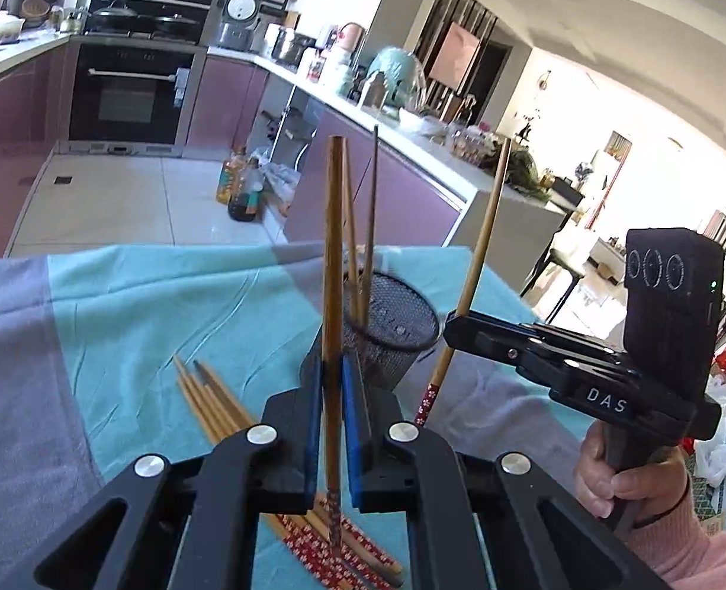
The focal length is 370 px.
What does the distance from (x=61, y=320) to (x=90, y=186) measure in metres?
1.887

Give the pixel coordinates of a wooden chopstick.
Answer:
[333,266]

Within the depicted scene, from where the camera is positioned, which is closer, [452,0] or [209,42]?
[209,42]

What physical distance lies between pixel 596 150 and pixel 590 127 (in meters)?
0.340

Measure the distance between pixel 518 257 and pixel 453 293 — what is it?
2.434 ft

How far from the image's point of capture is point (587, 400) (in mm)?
130

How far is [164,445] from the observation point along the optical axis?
19.8 centimetres

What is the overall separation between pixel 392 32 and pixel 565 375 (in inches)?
80.31

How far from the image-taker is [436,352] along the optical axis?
1.294ft

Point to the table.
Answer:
(0, 361)

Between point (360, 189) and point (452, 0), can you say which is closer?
point (360, 189)

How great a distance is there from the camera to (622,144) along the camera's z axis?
154.87 inches

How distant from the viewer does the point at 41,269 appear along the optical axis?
23.6cm

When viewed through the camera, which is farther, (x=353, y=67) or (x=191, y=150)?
(x=191, y=150)

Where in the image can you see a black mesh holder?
(394,326)

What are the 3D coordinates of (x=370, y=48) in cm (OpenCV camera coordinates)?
(7.0, -128.6, 160.4)

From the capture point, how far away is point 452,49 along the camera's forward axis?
321.4 cm

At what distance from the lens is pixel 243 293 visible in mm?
338

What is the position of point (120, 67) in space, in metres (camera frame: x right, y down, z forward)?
(-1.408, -1.330, 1.478)

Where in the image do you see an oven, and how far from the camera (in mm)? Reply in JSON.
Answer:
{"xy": [130, 95], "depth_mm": 1636}

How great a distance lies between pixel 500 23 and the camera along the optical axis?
3340 millimetres
